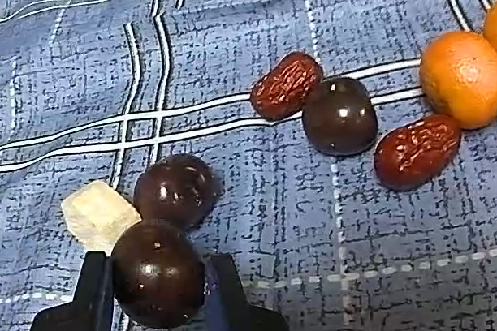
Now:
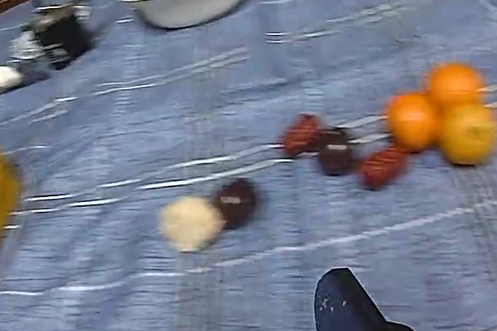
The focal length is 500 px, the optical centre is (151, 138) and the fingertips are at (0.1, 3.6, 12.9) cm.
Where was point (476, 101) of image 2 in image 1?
out of view
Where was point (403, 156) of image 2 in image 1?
[451, 134]
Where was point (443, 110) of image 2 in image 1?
out of view
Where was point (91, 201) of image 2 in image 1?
out of view
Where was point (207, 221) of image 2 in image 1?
[127, 220]
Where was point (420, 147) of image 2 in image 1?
[478, 122]
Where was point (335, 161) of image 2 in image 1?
[342, 132]
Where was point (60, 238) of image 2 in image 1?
out of view
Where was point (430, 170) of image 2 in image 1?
[492, 164]
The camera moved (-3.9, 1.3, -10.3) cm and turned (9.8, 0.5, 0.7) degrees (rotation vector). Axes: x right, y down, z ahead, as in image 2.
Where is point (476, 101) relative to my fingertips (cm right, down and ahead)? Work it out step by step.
In image 1: out of view, so can't triangulate
Estimated depth ≈ 22.1 cm
Right of the camera ≈ 17.0 cm
Down from the camera ≈ -2.0 cm
Offset = (right, down, depth) − fingertips = (17.0, -2.0, 22.1) − (0.1, 3.6, 12.9) = (16.9, -5.6, 9.2) cm
Between the fingers? no
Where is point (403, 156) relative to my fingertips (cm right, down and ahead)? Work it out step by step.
In image 1: (451, 134)
Lens distortion: noticeable, but triangulation still works here
Without the rotation = (451, 134) rotated by (-9.8, -0.5, -0.7) degrees = (449, 216)
Parallax in y = 216 − 156 = 60 px
Pixels from centre = 216 − 138 = 78 px
Depth = (focal length × move down − pixels from centre × move ahead) ÷ parallax = (500 × 1.3 − 78 × (-10.3)) ÷ 60 = (650 − (-803.4)) ÷ 60 = 1453.4 ÷ 60 = 24.2 cm
Right of the camera ≈ 13.4 cm
Down from the camera ≈ 1.0 cm
Offset = (right, down, depth) − fingertips = (13.4, 1.0, 24.2) − (0.1, 3.6, 12.9) = (13.3, -2.6, 11.3) cm
Between the fingers? no
